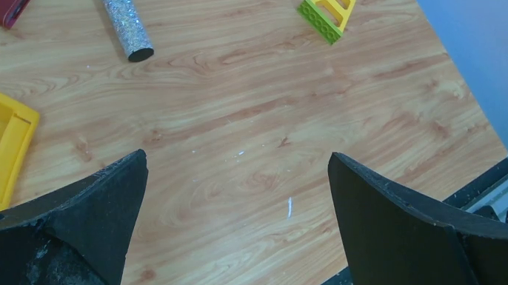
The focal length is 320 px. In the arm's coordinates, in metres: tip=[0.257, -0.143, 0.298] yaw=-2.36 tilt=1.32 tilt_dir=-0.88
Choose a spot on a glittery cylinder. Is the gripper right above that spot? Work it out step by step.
Glittery cylinder: at (137, 38)
Where the gripper would land: (164, 222)
Offset right in the image ≈ -0.065 m
Offset up in the image ≈ 0.230 m
Image right, in the arm's axes = (cos(yaw), sin(yaw)) = (cos(-2.36), sin(-2.36)) = (-0.710, -0.704)
Image up, in the arm's axes = (-sin(yaw), cos(yaw)) = (0.704, -0.710)
Move = offset right × image right + offset up × image up = -0.065 × (-0.710, -0.704) + 0.230 × (0.704, -0.710) = (0.208, -0.118) m
Target = tip + move = (0.257, -0.143) + (0.208, -0.118) = (0.465, -0.261) m
Length of the move = √(0.208² + (-0.118)²) = 0.239 m
Lined up (within 0.02 m)? 0.239 ≥ 0.02, so no
